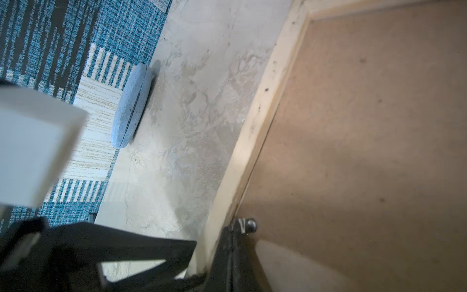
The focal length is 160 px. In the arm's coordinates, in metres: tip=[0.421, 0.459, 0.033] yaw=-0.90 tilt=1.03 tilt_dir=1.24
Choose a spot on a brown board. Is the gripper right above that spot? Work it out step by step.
Brown board: at (355, 195)
Going straight down, the gripper lands at: (236, 236)
Gap right in the image ≈ 0.063 m
Gap up in the image ≈ 0.020 m
Image right, in the arm's axes = (cos(yaw), sin(yaw)) = (cos(-0.90), sin(-0.90)) = (0.622, -0.783)
Image up, in the arm's axes = (-sin(yaw), cos(yaw)) = (0.783, 0.622)
Move = gap right · image right + gap up · image up = 0.063 · (0.622, -0.783) + 0.020 · (0.783, 0.622) = (0.055, -0.037) m
New position = tip + move = (0.421, 0.459) + (0.055, -0.037) = (0.476, 0.422) m
Distance to move = √(0.055² + (-0.037)²) = 0.066 m
Lined up (within 0.02 m)? 0.066 ≥ 0.02, so no
